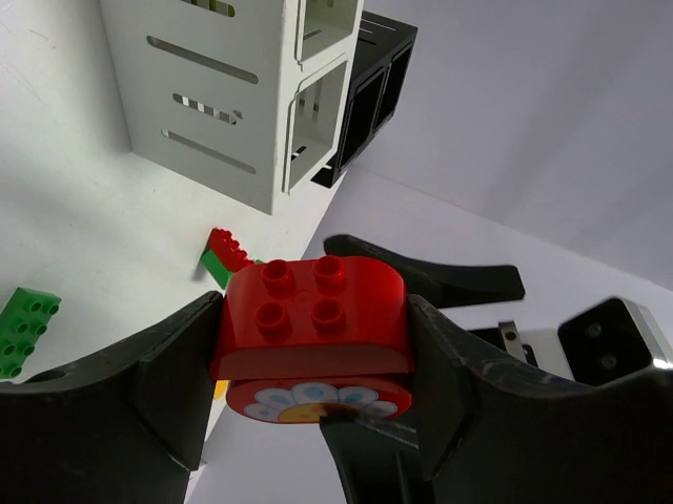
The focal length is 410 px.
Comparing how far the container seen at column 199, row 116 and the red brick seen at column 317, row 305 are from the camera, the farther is the container.
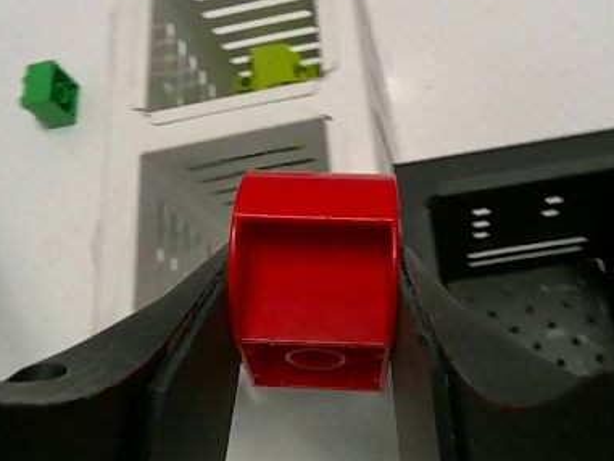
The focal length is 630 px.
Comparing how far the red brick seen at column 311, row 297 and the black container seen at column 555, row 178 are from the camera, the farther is the black container.
